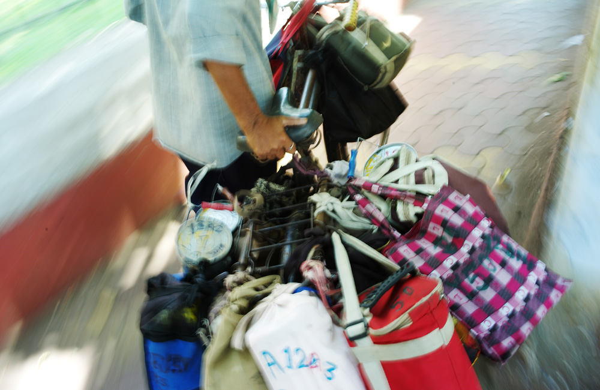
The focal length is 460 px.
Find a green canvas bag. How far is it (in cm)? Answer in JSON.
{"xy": [368, 49], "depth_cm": 125.7}
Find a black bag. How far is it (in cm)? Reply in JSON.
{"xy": [174, 330], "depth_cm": 98.0}
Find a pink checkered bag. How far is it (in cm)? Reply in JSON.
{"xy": [470, 265], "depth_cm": 102.5}
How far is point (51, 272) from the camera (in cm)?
177.3
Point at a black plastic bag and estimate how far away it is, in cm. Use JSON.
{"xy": [351, 102], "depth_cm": 136.3}
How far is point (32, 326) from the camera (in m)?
1.76
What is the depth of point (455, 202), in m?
1.02
